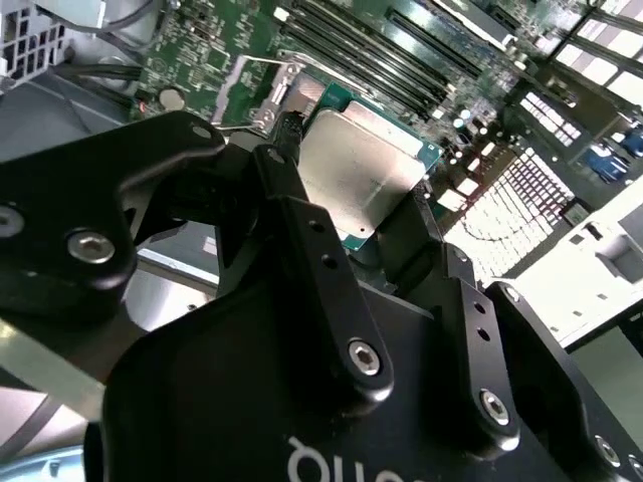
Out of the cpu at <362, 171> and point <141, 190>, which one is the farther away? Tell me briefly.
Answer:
The cpu at <362, 171> is the more distant one.
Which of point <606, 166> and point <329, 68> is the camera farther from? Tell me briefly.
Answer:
Point <329, 68> lies farther out.
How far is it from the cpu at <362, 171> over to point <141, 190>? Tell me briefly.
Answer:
About 3.1 inches, straight-line.
